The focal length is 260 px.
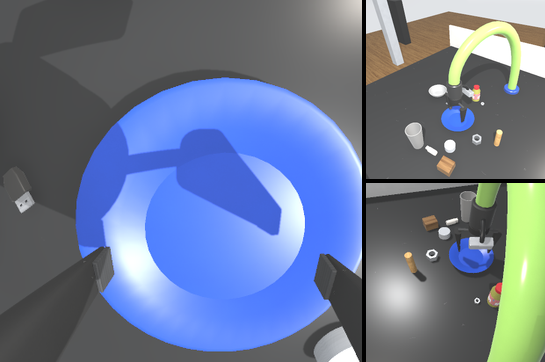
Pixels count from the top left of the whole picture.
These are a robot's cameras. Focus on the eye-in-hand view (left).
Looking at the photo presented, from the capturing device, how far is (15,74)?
0.446 feet

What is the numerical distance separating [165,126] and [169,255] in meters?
0.07

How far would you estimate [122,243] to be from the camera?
0.14m

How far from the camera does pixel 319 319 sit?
0.506ft

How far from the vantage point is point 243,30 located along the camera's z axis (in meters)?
0.12

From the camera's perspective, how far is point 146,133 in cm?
12.1

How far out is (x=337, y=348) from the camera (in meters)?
0.14

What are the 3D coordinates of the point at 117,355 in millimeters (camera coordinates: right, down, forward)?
(-61, 148, 181)

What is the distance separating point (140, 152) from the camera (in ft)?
0.41

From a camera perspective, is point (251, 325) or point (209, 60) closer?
point (209, 60)

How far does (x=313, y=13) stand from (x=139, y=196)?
143mm

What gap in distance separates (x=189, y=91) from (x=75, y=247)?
122 millimetres

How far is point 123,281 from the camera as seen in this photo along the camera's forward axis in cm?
14.4

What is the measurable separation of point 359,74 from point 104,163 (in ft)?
0.49

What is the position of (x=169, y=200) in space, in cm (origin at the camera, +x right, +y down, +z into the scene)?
(-0.6, 1.0, 13.9)
